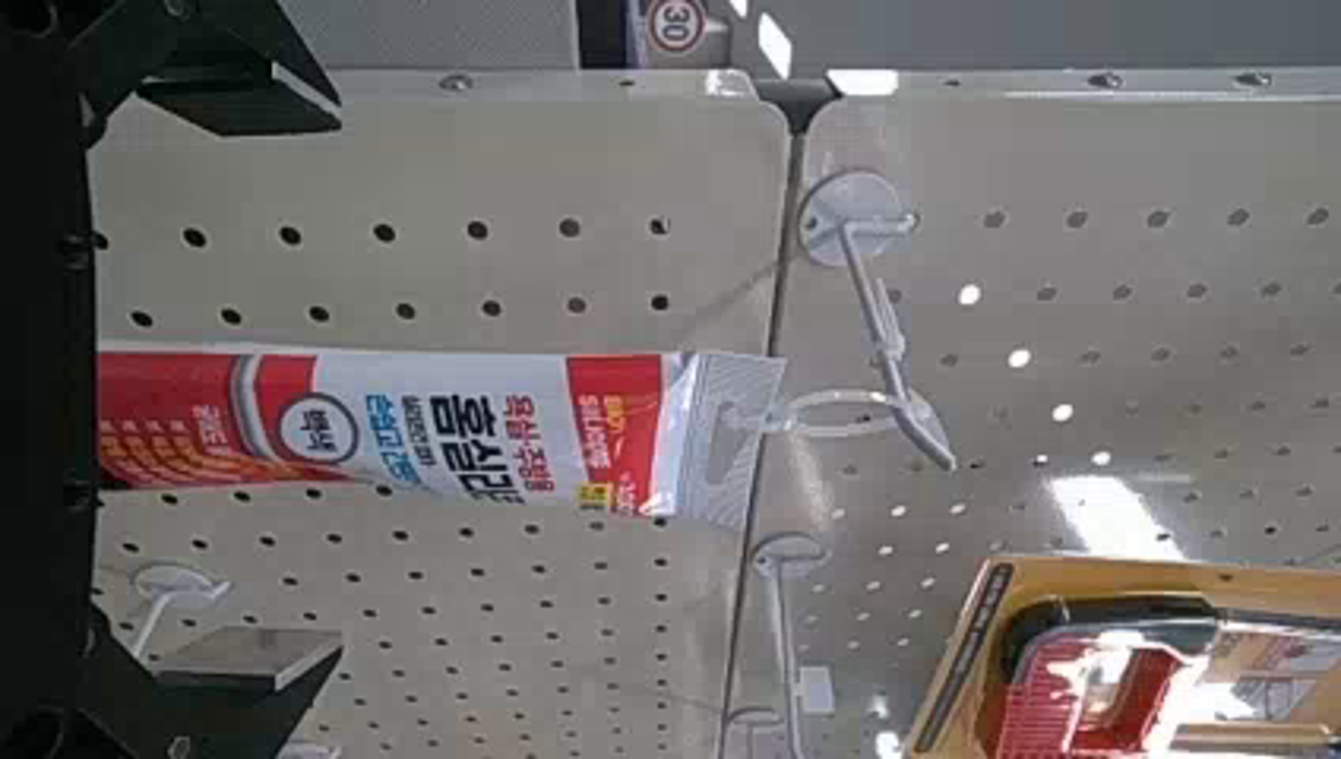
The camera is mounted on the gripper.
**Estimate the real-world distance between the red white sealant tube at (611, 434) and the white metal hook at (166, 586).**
28.9 centimeters

